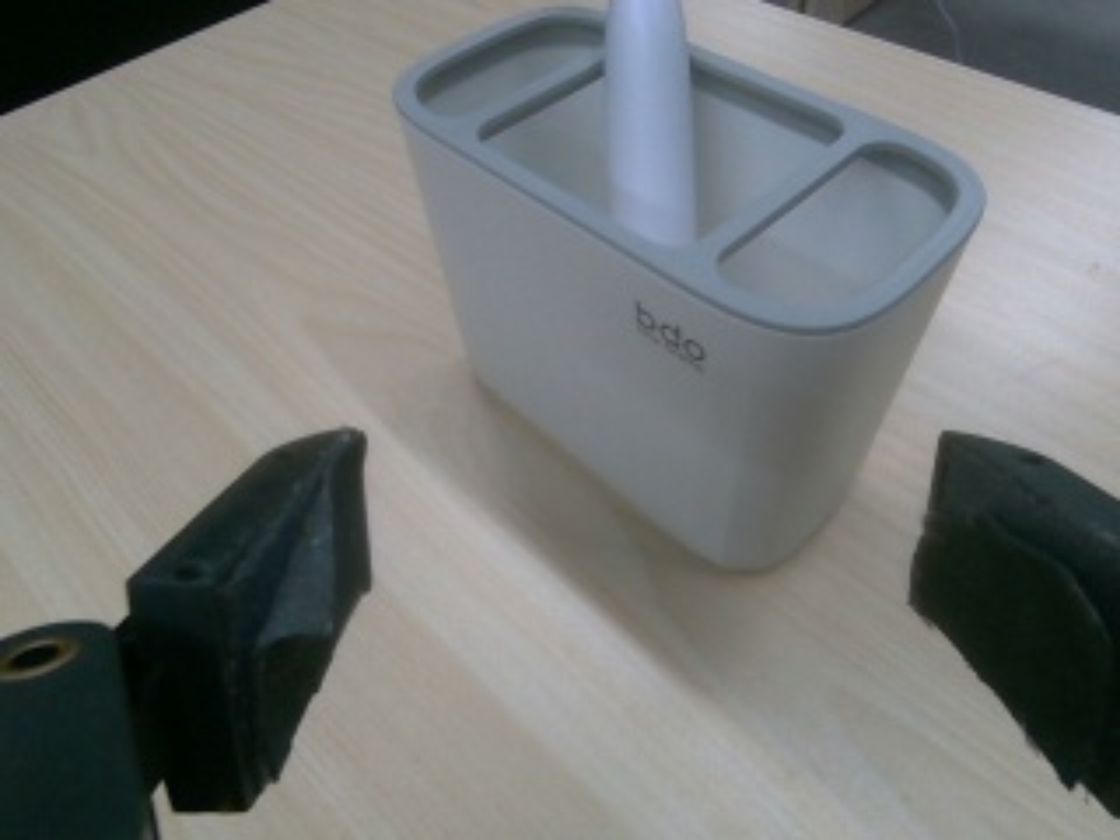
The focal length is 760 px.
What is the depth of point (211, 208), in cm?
36.7
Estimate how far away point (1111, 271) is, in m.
0.312
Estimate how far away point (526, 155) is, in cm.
21.0
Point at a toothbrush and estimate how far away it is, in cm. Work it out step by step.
Pixel: (649, 61)
Endpoints: (606, 124), (690, 120)
Span in the image = √((690 - 606)² + (124 - 120)²) = 84 px
Actual span ≈ 2.3 cm
Distance = focal length · actual span / span in the image = 760 · 2.3 / 84 = 20.8 cm
